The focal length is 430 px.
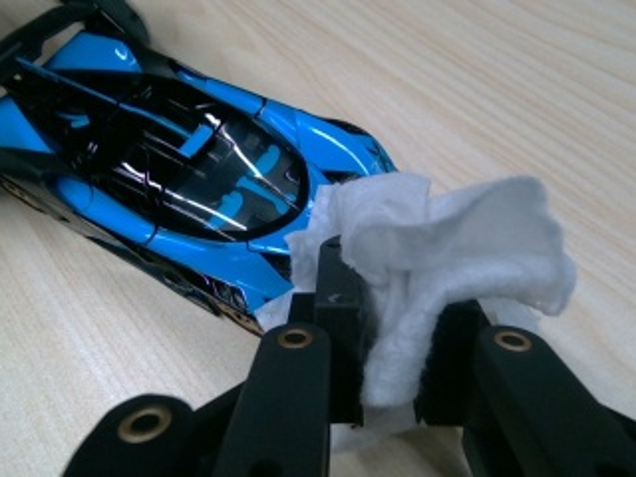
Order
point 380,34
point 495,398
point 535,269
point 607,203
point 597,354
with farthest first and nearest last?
point 380,34
point 607,203
point 597,354
point 535,269
point 495,398

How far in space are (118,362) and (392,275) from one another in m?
0.088

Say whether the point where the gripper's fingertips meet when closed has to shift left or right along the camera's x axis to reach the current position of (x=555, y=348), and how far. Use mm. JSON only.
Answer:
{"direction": "right", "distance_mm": 53}

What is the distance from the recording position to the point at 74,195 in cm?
12.6

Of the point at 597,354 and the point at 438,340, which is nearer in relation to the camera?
the point at 438,340

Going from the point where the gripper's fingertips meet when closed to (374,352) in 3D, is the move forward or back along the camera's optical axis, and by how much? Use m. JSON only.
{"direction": "back", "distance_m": 0.035}

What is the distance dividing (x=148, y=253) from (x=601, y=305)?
13.2 cm

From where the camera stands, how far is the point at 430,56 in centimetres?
18.1

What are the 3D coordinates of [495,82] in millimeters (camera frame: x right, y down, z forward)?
(72, -63, 171)

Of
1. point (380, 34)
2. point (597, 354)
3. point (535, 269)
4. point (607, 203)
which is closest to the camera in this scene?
point (535, 269)

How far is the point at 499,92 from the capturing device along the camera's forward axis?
0.168 meters

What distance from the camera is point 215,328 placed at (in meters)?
0.128

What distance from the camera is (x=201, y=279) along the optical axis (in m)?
0.119

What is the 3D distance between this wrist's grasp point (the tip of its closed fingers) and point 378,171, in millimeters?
31

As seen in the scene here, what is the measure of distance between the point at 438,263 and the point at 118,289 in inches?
4.00

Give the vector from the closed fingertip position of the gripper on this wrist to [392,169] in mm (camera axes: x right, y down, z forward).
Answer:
(9, -27, 16)

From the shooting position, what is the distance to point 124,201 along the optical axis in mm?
126

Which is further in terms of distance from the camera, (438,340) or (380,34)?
(380,34)

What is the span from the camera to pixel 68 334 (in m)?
0.130

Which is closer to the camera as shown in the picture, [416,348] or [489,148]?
[416,348]

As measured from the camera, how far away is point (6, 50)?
14.4 centimetres

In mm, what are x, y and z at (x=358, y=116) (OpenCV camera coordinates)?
(16, -47, 166)

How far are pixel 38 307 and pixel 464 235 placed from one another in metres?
0.127

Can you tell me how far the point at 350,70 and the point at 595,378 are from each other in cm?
14.1

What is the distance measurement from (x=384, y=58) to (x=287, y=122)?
0.074m

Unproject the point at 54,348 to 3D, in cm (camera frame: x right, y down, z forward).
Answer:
(-7.6, 3.2, 12.8)

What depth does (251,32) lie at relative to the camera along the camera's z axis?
195mm
